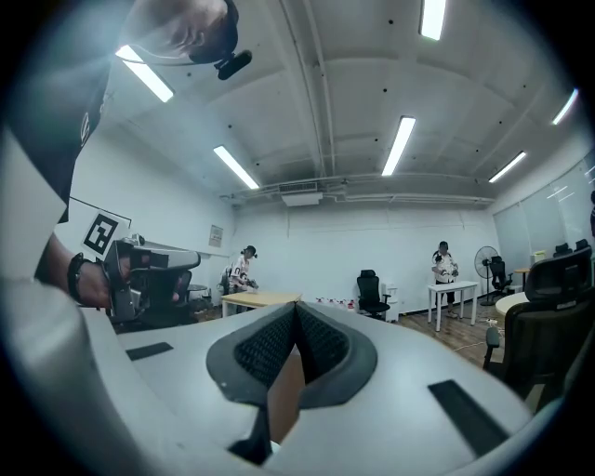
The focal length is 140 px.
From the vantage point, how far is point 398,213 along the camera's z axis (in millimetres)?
3155

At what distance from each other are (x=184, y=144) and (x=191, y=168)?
0.65m

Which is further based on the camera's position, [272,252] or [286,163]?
[272,252]

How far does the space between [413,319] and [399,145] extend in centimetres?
339.0

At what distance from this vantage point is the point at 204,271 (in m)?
3.23

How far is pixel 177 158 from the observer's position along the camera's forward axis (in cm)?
235.7

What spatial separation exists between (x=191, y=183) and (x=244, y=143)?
161.5cm

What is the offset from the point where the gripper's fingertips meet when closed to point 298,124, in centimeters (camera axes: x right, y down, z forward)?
(4.5, -200.0, 197.9)

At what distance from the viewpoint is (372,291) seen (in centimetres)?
272.1

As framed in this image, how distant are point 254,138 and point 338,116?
1612mm

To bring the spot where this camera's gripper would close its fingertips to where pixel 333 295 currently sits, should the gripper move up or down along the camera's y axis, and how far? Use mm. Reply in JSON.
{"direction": "down", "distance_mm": 1386}

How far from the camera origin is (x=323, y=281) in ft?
10.68

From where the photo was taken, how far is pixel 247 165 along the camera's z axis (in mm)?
2999

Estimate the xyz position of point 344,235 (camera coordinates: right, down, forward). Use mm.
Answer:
(1196, 23, 3400)

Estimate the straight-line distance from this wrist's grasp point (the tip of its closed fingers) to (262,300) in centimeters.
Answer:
195.2

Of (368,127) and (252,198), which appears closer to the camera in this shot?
(368,127)

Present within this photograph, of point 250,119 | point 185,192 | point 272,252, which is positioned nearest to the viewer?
point 250,119

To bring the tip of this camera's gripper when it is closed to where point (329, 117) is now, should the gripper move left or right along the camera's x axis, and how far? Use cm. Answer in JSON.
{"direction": "right", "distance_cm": 53.5}

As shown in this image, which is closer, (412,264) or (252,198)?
(412,264)

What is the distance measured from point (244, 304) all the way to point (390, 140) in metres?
4.04

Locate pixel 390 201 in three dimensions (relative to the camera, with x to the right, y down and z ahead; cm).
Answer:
(224.8, -80.0, 292.7)

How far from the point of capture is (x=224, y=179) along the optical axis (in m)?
3.38

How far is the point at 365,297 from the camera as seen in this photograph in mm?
2661

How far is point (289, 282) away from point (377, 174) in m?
3.18

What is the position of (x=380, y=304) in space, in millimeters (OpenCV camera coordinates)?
(1731, 1440, 2458)

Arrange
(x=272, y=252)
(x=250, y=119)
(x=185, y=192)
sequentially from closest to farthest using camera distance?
1. (x=250, y=119)
2. (x=185, y=192)
3. (x=272, y=252)

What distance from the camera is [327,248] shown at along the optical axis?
3.43m
